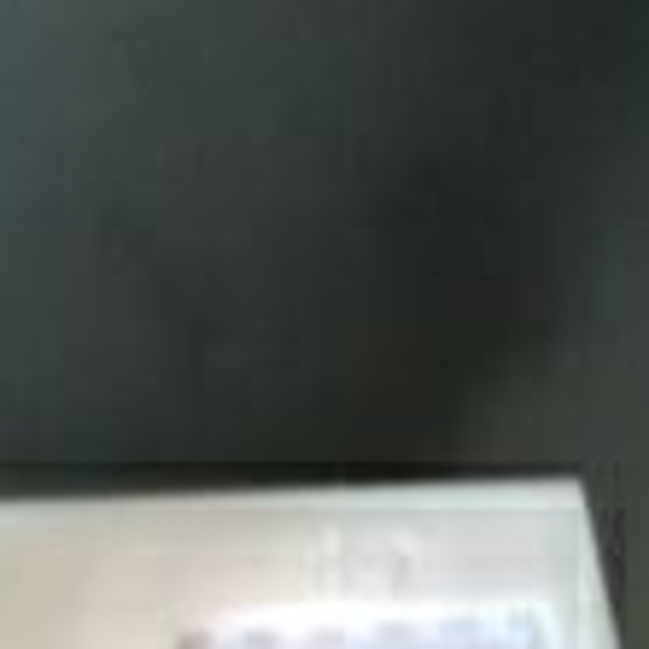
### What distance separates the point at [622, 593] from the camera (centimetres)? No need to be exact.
Approximately 11 cm.

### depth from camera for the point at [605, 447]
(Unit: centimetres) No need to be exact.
Approximately 11 cm.

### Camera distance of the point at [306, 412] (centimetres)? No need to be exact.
Approximately 11 cm.

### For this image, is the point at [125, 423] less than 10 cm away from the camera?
No.

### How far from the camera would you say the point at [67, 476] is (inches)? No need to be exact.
Approximately 5 in.

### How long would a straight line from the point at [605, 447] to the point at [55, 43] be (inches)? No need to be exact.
Approximately 3 in.

